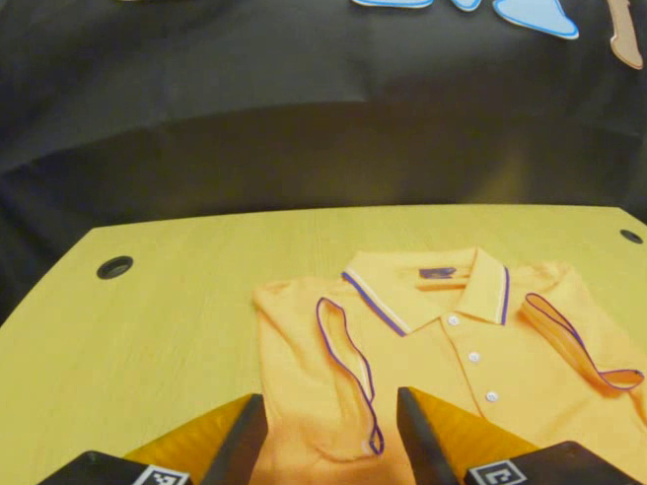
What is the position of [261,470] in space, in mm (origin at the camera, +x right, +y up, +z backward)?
(-37, -151, -136)

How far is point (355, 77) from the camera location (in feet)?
1.317

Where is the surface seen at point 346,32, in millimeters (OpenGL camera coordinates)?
(31, 346, -358)

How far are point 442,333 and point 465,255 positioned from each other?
4.89 inches

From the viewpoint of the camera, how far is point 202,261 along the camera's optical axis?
1.152 ft

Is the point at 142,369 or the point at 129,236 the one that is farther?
the point at 129,236

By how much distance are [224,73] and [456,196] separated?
450mm

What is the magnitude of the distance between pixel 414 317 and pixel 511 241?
0.235m

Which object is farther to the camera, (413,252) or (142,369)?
(413,252)

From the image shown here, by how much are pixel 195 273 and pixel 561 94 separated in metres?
0.664

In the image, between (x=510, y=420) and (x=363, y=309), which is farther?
(x=363, y=309)

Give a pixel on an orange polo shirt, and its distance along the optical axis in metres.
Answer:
(487,370), 0.198 metres

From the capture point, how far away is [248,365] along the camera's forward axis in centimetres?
21.9

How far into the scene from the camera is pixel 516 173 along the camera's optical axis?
48.8 centimetres

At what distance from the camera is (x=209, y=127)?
0.451m

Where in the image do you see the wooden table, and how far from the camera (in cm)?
[142, 340], 23.8 cm

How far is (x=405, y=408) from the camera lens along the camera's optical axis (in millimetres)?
116

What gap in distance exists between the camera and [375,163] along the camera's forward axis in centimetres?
48.6

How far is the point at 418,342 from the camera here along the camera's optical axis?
0.761ft
